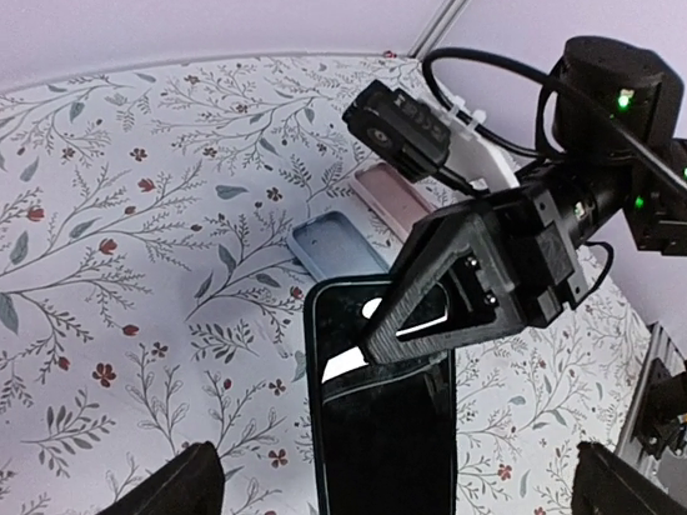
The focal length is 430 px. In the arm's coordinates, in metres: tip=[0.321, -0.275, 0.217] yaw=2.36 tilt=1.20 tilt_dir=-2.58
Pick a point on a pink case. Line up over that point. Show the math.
Pink case: at (389, 194)
Spot straight below the gripper: (233, 511)
Offset right in the image ≈ 0.107 m
Offset up in the image ≈ 0.352 m
Image right, in the arm's axes = (cos(yaw), sin(yaw)) = (cos(2.36), sin(2.36)) = (-0.710, 0.704)
Image up, in the arm's axes = (-sin(yaw), cos(yaw)) = (-0.704, -0.710)
Move = offset right * image right + offset up * image up = 0.107 * (-0.710, 0.704) + 0.352 * (-0.704, -0.710) = (-0.324, -0.175) m
New position = tip + move = (0.321, -0.275) + (-0.324, -0.175) = (-0.003, -0.450) m
Distance to move = sqrt((-0.324)^2 + (-0.175)^2) = 0.368 m
Already lined up (within 0.02 m)? 0.368 >= 0.02, so no
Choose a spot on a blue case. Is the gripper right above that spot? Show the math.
Blue case: at (327, 243)
Spot straight below the gripper: (233, 511)
Offset right in the image ≈ 0.043 m
Offset up in the image ≈ 0.249 m
Image right, in the arm's axes = (cos(yaw), sin(yaw)) = (cos(2.36), sin(2.36)) = (-0.710, 0.704)
Image up, in the arm's axes = (-sin(yaw), cos(yaw)) = (-0.704, -0.710)
Move = offset right * image right + offset up * image up = 0.043 * (-0.710, 0.704) + 0.249 * (-0.704, -0.710) = (-0.206, -0.147) m
New position = tip + move = (0.321, -0.275) + (-0.206, -0.147) = (0.115, -0.422) m
Distance to move = sqrt((-0.206)^2 + (-0.147)^2) = 0.253 m
Lined up (within 0.02 m)? 0.253 >= 0.02, so no
